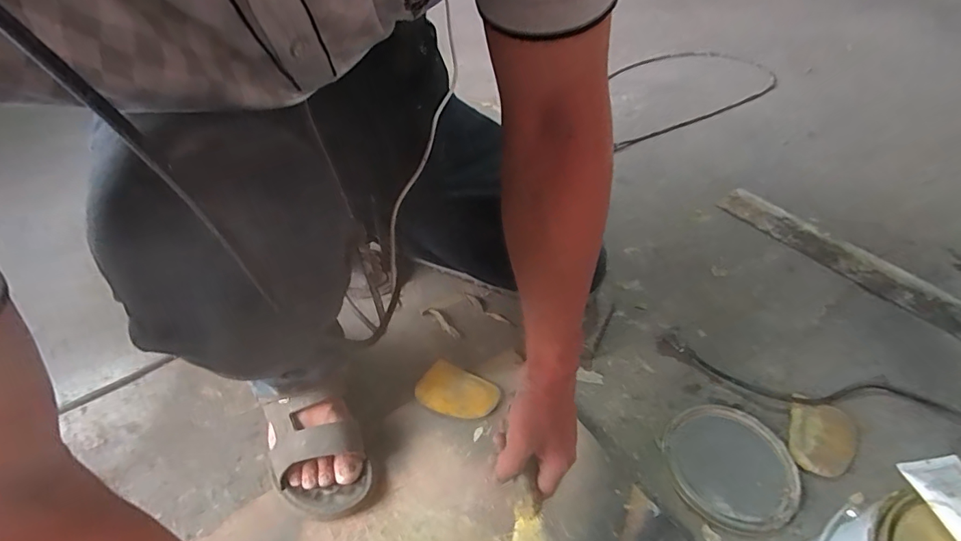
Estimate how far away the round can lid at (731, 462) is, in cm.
53.0
